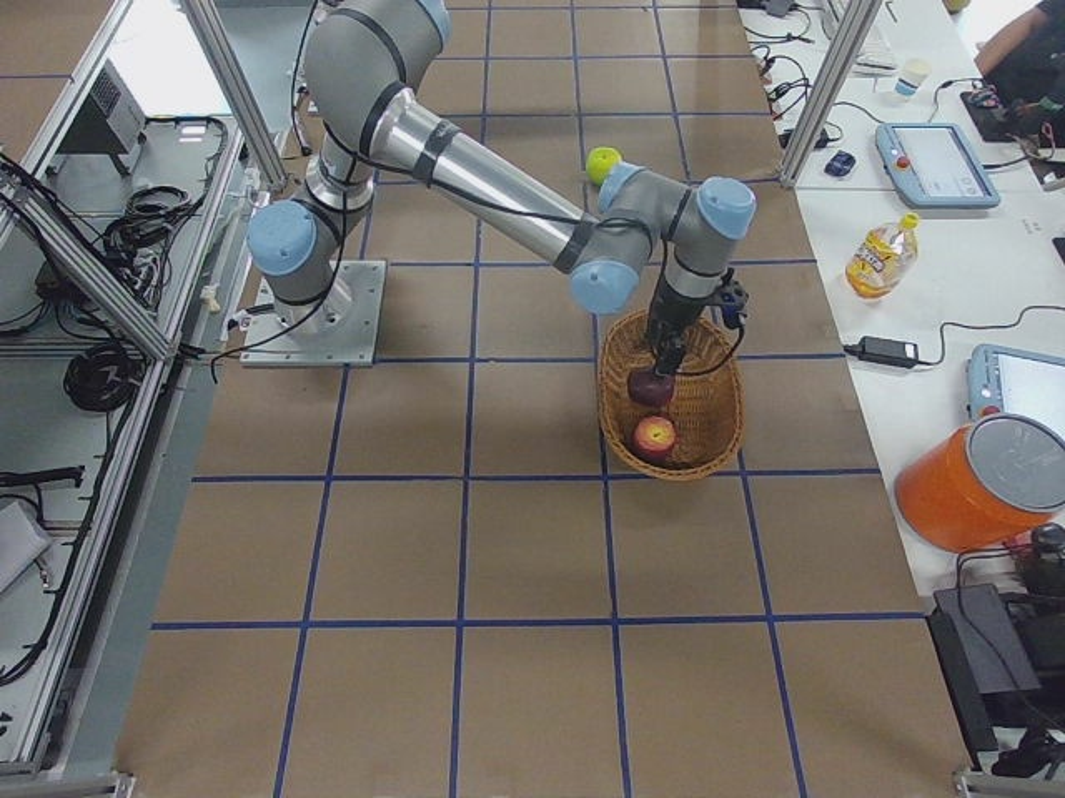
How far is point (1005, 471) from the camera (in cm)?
92.1
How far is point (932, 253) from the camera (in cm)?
140.0
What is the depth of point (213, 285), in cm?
227.1
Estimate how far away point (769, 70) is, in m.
1.705
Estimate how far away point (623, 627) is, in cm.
93.7
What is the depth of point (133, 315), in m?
1.823
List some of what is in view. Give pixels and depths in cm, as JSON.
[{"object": "aluminium frame post", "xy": [839, 73], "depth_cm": 117.2}, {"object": "orange bucket with lid", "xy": [989, 484], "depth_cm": 91.7}, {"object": "grey control box", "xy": [110, 120], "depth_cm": 220.0}, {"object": "white paper cup", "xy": [916, 72], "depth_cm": 163.8}, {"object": "dark blue pouch", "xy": [842, 163], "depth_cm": 151.9}, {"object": "aluminium frame left rail", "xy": [80, 255], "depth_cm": 159.9}]
